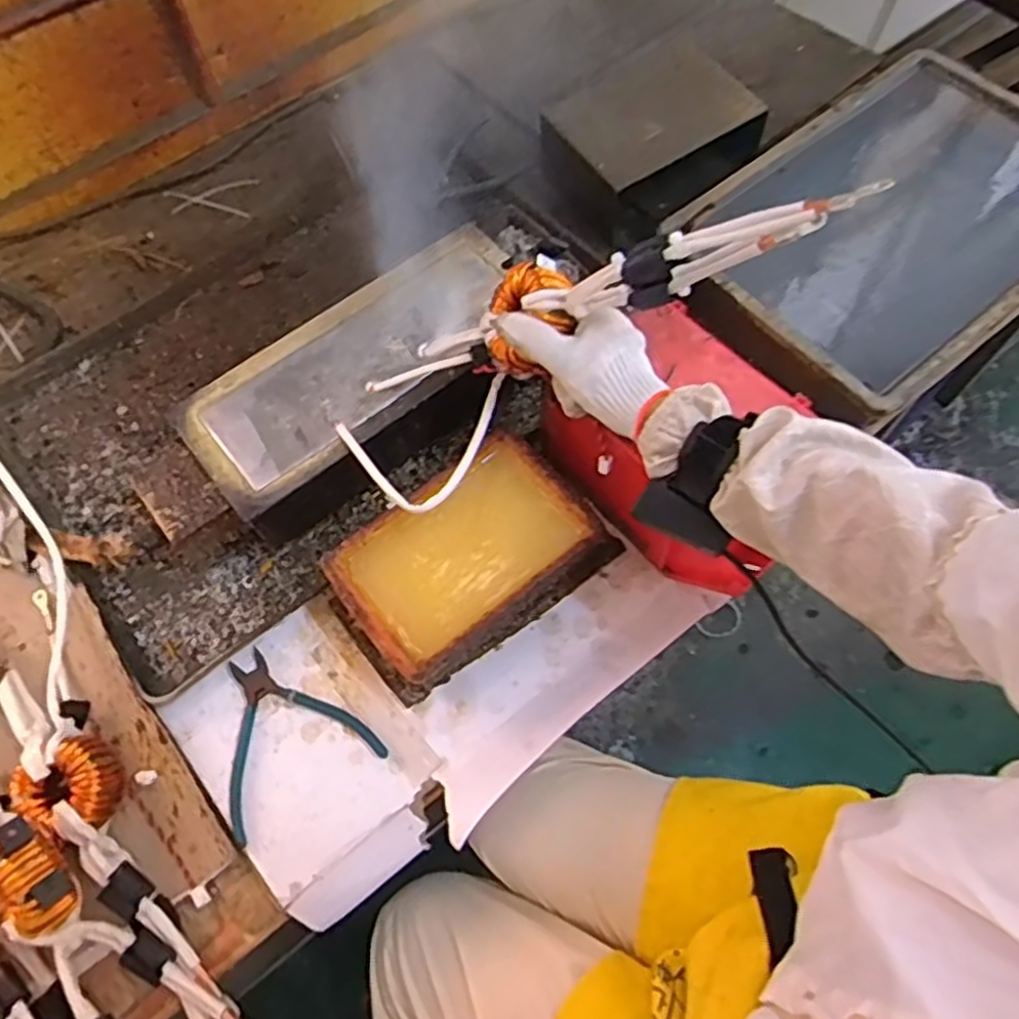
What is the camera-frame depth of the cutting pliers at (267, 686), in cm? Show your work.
Edge pixels: (237, 665), (239, 847)
True size across the view ≈ 15.0 cm
Size in pixels = √((239 − 237)² + (847 − 665)²) = 182 px
Focal length ≈ 740 px
Depth = focal length × true size ÷ size in pixels = 740 × 15.0 ÷ 182 = 61.0 cm
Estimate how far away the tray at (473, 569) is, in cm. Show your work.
Edge pixels: (355, 642), (569, 489)
True size across the view ≈ 22.5 cm
Size in pixels = √((569 − 355)² + (642 − 489)²) = 263 px
Depth = focal length × true size ÷ size in pixels = 740 × 22.5 ÷ 263 = 63.3 cm
